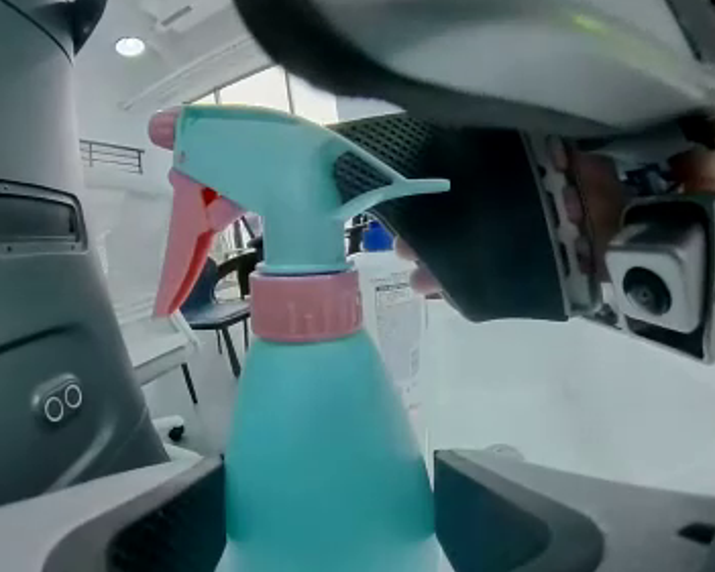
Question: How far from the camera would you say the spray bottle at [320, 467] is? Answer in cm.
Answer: Roughly 6 cm from the viewpoint.

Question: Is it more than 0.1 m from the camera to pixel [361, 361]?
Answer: No.

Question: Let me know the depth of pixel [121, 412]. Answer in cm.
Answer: Close to 26 cm.

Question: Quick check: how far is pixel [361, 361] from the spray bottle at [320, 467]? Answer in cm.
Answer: It's about 3 cm.

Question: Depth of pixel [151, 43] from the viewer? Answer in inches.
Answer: Maybe 152 in.

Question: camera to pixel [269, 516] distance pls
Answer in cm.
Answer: It's about 6 cm away.

